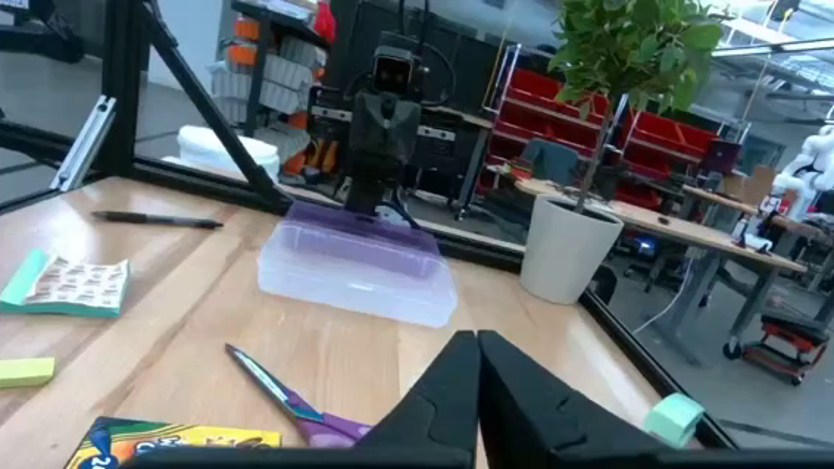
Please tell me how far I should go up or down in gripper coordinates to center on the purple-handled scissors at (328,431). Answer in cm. down: 16.0
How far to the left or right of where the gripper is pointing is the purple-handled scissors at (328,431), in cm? left: 7.7
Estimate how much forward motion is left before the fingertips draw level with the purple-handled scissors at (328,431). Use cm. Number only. 16.4
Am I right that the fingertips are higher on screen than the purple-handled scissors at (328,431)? yes
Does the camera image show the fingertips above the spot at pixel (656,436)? yes
